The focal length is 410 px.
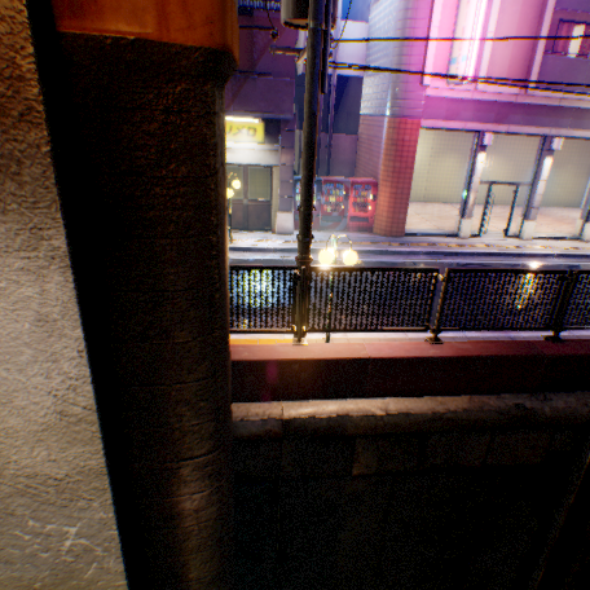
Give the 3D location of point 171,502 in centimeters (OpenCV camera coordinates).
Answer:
(-110, 188, 385)

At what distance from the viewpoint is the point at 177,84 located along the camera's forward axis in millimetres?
2521

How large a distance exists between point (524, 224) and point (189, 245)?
58.5 feet

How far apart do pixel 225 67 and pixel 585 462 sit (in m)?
8.36

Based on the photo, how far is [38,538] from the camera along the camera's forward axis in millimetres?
3352

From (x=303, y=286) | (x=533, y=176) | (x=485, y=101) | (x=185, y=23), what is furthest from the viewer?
(x=533, y=176)

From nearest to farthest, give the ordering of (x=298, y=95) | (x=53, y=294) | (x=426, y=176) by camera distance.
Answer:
(x=53, y=294) < (x=426, y=176) < (x=298, y=95)

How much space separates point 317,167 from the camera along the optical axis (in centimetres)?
1975

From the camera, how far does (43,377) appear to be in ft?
9.12

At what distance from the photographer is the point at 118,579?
363 centimetres

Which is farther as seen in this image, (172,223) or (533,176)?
(533,176)

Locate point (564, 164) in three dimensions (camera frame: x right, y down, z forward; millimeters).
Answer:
(16049, -7725, 23530)

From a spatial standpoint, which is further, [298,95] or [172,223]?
[298,95]

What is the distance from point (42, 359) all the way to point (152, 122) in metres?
1.64

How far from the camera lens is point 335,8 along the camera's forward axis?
564 cm

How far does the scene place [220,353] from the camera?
11.4ft

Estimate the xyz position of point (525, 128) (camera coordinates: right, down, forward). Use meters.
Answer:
(8.91, -6.40, 15.32)

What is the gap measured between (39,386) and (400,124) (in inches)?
594

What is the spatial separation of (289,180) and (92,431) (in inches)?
536

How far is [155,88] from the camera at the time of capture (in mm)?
2498

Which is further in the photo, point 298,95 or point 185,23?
point 298,95

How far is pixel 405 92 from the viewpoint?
573 inches

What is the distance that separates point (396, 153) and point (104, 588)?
49.8ft
